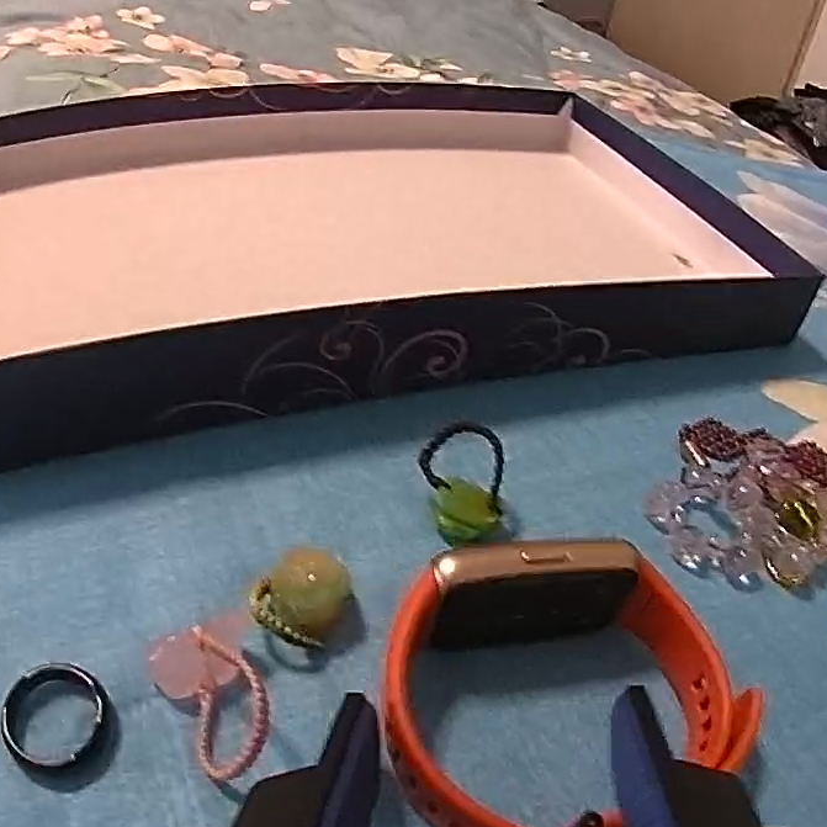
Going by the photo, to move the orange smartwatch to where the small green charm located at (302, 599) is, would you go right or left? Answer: left
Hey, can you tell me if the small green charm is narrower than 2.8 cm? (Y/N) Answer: Y
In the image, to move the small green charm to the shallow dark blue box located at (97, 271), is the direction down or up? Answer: up
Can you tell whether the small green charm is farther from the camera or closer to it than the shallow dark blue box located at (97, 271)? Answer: closer
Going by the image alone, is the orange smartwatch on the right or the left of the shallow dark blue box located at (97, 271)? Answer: right
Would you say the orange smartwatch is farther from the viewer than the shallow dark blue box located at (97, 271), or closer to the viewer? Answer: closer
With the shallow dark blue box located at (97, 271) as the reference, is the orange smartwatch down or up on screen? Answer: down
